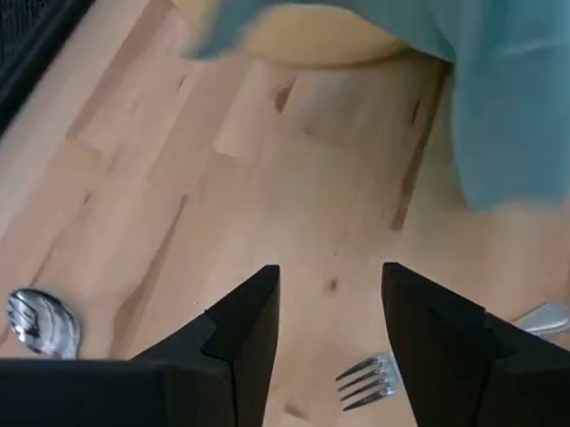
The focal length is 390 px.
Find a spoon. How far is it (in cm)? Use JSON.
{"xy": [42, 323], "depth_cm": 27.4}
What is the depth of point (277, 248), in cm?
30.8
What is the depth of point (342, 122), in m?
0.344
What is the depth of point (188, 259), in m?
0.306
